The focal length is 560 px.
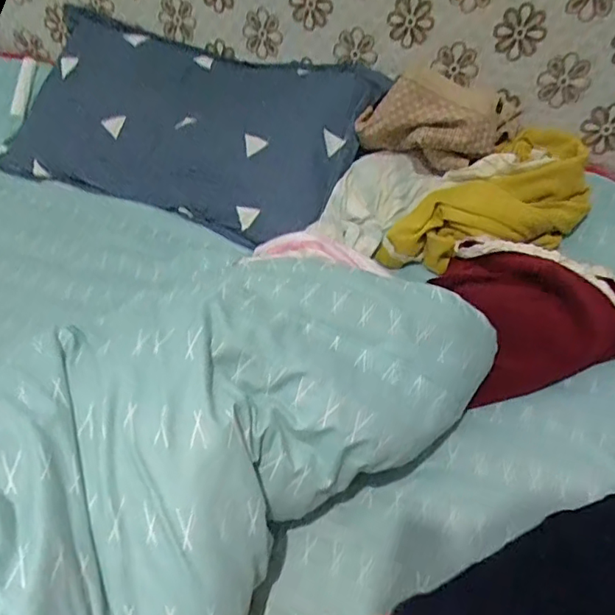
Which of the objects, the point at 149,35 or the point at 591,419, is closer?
the point at 591,419

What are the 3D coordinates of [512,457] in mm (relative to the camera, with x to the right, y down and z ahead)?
(266, 195, 727)

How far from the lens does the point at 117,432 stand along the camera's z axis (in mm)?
531

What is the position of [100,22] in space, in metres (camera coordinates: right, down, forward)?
(-0.476, -0.656, 1.314)

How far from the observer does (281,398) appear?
1.928ft

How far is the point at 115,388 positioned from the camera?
54.2 cm

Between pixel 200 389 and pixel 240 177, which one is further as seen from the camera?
pixel 240 177

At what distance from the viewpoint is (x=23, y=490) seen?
478 mm

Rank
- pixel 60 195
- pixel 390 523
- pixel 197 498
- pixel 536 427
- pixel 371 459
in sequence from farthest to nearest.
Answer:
pixel 60 195 → pixel 536 427 → pixel 390 523 → pixel 371 459 → pixel 197 498

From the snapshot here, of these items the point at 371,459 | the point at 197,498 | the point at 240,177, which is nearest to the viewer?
the point at 197,498

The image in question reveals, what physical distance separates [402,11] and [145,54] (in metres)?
0.546

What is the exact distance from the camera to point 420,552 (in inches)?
26.31

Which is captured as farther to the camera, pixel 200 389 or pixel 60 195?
pixel 60 195

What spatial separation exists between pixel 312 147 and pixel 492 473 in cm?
68.7

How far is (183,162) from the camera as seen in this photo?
1121mm

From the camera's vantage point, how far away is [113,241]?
1.080 meters

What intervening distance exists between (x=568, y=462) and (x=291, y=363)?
40.9cm

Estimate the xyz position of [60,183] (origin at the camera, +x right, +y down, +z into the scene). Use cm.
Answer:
(-51.6, -25.8, 119.4)

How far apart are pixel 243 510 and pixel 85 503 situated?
14.0 cm

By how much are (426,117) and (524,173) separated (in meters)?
0.193

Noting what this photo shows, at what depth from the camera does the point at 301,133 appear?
1.096 meters

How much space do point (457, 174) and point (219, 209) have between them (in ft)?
1.443

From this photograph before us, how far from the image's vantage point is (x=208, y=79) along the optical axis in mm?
1226
